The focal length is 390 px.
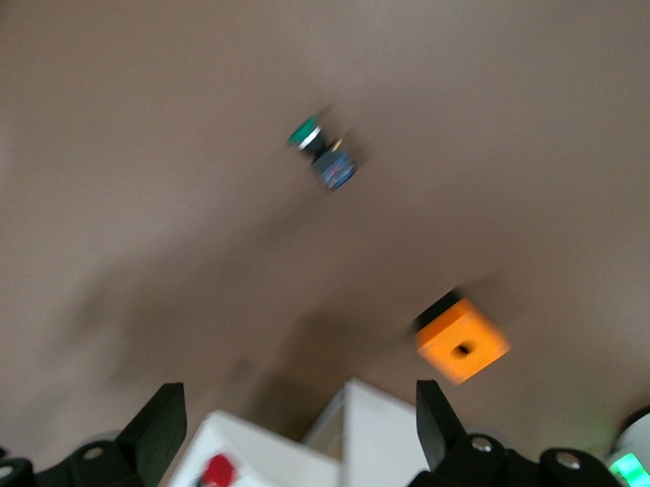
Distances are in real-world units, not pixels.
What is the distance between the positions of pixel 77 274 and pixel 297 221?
336mm

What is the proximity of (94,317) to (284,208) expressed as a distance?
1.153 feet

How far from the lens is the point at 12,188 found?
0.516 meters

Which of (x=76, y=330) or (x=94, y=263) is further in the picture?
(x=76, y=330)

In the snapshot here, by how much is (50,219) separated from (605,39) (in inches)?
27.29

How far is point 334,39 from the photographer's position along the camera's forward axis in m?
0.412

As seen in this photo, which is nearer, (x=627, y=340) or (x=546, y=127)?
(x=546, y=127)

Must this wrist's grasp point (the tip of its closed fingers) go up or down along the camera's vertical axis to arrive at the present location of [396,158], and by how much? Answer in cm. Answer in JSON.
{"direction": "up", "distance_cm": 16.0}

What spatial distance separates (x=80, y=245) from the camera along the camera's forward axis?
54.2cm

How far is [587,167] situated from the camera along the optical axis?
443mm

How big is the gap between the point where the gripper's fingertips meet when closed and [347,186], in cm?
34.1

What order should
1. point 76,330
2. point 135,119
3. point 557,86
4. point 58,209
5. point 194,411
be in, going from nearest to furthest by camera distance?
1. point 557,86
2. point 135,119
3. point 58,209
4. point 76,330
5. point 194,411

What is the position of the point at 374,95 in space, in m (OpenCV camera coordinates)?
(0.052, -0.164, 0.432)

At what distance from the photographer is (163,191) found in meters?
0.500

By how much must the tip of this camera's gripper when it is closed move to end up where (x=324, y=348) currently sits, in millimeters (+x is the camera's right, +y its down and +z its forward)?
(7, 93, 415)

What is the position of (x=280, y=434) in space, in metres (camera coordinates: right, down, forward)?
(-0.079, 0.322, 0.663)

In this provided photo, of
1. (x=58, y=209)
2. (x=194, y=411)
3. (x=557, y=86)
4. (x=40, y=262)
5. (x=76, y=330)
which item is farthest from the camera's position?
(x=194, y=411)

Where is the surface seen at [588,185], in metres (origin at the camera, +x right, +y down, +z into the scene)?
(0.302, -0.069, 0.451)

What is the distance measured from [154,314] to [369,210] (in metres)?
0.352

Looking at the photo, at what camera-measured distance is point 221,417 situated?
17.34 inches

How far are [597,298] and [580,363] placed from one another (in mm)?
108

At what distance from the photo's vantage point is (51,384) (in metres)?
0.661

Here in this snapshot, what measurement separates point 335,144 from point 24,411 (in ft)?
2.396

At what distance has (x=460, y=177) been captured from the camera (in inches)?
18.12

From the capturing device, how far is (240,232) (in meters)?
0.515

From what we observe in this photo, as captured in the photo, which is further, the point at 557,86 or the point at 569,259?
the point at 569,259

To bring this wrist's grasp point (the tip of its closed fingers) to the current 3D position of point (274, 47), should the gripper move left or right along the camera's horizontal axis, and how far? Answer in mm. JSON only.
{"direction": "left", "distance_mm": 46}
